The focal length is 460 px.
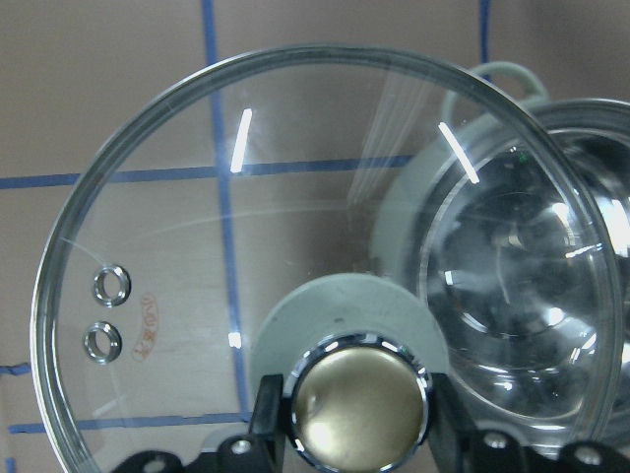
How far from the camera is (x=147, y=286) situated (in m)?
0.420

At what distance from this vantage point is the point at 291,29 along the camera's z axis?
1.299 feet

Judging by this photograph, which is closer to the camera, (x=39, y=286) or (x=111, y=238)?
(x=39, y=286)

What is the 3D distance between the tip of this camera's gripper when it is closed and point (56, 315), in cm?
12.4

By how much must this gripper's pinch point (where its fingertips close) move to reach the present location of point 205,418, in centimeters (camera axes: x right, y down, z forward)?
(-12.4, 12.0, 28.5)

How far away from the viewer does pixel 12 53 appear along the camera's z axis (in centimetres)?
39.8

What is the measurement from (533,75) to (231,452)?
40.0 centimetres

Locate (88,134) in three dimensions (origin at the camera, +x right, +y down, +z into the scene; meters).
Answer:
(-0.206, -0.090, 0.405)

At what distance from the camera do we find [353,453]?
130 mm

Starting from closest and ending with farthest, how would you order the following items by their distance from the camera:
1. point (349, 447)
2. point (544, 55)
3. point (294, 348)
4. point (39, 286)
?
point (349, 447)
point (294, 348)
point (39, 286)
point (544, 55)

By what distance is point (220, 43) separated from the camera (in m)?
0.398

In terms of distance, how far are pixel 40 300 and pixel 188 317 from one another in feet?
0.828

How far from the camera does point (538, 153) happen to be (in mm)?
195

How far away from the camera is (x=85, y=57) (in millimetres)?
399

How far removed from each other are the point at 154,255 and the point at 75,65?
0.181 metres

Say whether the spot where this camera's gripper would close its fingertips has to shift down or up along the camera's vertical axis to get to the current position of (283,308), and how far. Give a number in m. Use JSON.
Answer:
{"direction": "up", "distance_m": 0.034}

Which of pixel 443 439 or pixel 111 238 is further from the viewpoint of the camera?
pixel 111 238

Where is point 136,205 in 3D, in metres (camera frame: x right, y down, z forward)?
(-0.166, -0.027, 0.412)

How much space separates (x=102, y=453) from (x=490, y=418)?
0.214 m

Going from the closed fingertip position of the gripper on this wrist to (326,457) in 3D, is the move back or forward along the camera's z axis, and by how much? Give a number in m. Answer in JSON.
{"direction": "back", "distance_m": 0.030}

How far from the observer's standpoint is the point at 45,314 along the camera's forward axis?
0.599ft

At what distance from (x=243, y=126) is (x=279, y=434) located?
0.304 m

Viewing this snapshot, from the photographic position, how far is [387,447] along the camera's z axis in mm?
131

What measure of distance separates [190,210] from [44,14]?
0.210 meters

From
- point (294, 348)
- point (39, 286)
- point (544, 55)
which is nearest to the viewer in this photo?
point (294, 348)

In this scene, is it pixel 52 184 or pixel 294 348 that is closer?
pixel 294 348

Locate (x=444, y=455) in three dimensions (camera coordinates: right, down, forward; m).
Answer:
(0.037, 0.064, 0.133)
